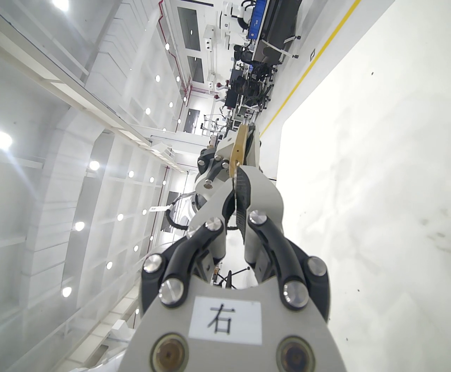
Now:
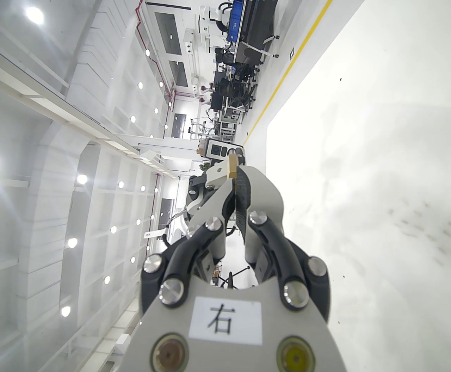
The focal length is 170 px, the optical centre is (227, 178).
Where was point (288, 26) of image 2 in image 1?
[310, 26]
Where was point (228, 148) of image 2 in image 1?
moved
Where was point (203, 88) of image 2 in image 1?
[218, 85]
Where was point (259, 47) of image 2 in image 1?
[279, 46]
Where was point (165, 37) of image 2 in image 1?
[185, 33]
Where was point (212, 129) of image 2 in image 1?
[224, 126]
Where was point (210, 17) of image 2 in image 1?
[232, 13]
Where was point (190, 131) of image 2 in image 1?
[202, 127]
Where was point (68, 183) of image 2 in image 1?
[81, 168]
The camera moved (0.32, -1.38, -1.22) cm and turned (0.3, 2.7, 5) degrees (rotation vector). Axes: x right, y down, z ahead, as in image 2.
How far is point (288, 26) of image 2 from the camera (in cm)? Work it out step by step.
In image 1: (310, 26)
Lens distortion: too large to triangulate
Estimated depth ~ 237.2 cm
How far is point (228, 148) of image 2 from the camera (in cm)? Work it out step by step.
In image 1: it moved, so can't triangulate
Estimated depth ~ 28.9 cm
